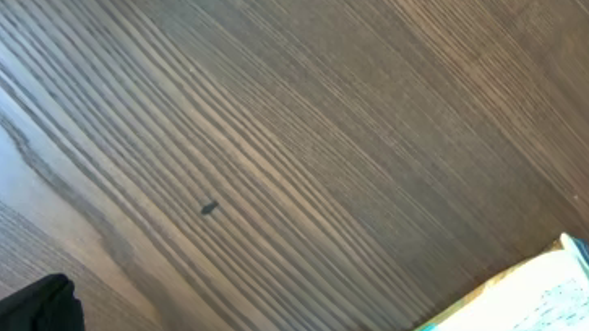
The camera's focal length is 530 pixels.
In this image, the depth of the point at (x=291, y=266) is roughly 381 mm.
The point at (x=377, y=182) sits 372 mm from the camera.
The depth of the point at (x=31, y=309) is 89 mm.
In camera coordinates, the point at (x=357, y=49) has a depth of 351 mm.
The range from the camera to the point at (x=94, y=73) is 345 mm.
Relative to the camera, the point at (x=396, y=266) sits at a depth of 386 mm.
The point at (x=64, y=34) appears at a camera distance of 339 mm.
